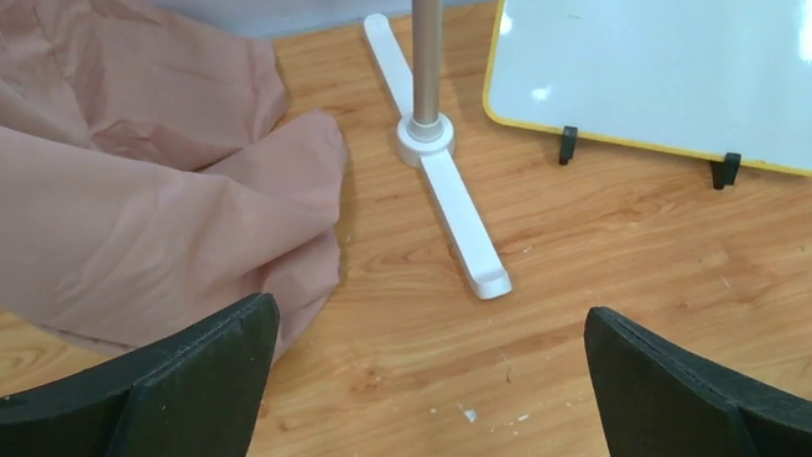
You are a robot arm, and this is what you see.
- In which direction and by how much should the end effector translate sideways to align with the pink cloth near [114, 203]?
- Left 0.132 m
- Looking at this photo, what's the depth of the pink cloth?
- About 0.220 m
